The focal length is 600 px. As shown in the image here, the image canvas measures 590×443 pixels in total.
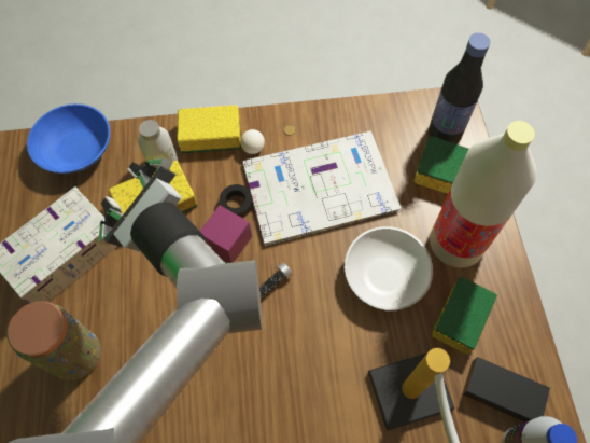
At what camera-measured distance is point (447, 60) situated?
6.726 ft

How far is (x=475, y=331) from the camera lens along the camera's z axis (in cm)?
83.9

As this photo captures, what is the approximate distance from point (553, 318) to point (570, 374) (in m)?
0.15

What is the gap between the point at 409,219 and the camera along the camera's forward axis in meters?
0.95

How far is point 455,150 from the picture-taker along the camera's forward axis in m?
0.96

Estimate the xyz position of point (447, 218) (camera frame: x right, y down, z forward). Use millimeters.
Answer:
(213, -5, 829)

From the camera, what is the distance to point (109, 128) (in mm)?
990

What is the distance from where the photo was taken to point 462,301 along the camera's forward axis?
85.8 centimetres

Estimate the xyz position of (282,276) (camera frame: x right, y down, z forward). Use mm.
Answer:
(-18, 82, 901)

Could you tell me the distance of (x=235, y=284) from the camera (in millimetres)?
555

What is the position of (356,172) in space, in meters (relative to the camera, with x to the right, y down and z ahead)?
(0.102, -0.080, 0.979)

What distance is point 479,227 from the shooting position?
30.96 inches

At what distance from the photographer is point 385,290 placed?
0.90 metres
